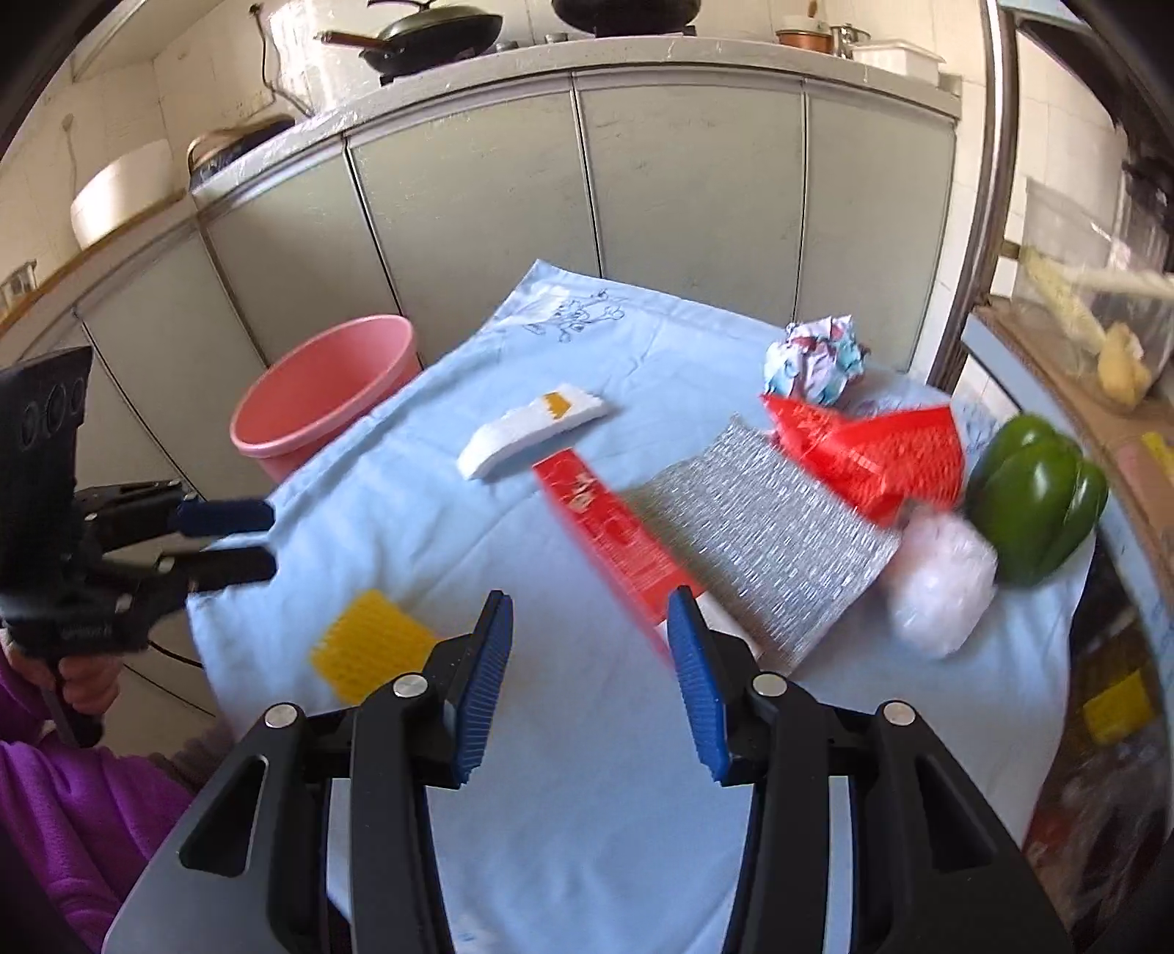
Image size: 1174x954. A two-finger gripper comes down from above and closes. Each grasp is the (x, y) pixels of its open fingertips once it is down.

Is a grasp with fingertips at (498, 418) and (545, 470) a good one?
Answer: Yes

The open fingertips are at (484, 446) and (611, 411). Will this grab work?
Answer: No

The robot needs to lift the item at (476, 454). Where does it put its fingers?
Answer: [[453, 443], [570, 463]]

